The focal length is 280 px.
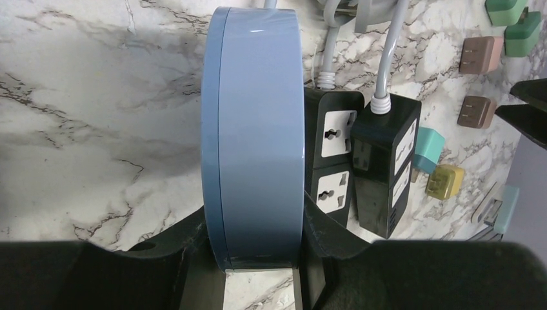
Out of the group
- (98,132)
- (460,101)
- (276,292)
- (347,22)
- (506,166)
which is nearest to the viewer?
(98,132)

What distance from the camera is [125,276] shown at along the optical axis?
0.043m

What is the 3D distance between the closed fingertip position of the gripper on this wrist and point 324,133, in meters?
0.076

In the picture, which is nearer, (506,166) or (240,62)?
(240,62)

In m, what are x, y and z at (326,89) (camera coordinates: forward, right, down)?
(0.213, 0.038, -0.052)

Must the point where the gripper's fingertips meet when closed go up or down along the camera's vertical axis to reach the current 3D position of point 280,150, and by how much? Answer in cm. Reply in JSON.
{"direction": "up", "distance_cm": 2.1}

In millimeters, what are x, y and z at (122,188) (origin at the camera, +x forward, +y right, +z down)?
(163, -91, 18)

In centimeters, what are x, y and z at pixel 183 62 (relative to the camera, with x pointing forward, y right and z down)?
(16.2, -5.4, -5.6)

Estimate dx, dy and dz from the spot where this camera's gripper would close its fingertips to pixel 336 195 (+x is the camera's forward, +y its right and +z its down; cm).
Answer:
(8.0, 5.6, 1.2)

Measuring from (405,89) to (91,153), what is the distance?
0.285 meters

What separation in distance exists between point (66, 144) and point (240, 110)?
120 mm

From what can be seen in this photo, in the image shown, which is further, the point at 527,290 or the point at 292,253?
the point at 292,253

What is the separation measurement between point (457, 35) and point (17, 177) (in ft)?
1.356

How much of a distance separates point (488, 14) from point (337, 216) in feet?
1.079

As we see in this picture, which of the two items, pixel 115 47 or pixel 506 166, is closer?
pixel 115 47

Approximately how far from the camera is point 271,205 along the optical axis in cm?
7.7

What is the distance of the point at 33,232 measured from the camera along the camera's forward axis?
0.476 ft

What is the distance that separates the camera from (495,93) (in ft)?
1.403

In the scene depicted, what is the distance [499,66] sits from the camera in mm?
409

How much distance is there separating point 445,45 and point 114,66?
0.333 m

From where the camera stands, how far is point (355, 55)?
0.783 feet

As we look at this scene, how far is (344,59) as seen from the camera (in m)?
0.233

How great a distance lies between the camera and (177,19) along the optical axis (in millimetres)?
154

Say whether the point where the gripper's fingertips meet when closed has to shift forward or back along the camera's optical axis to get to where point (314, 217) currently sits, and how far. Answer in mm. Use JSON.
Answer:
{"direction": "back", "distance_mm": 50}

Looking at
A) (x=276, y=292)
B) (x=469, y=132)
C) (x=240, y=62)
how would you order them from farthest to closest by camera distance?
(x=469, y=132), (x=276, y=292), (x=240, y=62)

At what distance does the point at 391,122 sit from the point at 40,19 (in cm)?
19.9

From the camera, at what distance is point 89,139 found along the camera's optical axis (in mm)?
147
